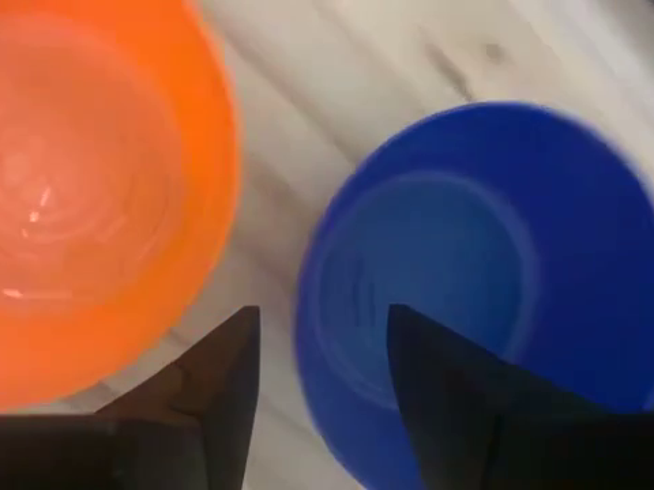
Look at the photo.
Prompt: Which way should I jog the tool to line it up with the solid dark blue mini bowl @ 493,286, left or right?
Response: right

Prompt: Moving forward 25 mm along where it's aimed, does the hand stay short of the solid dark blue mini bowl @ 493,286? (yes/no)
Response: yes

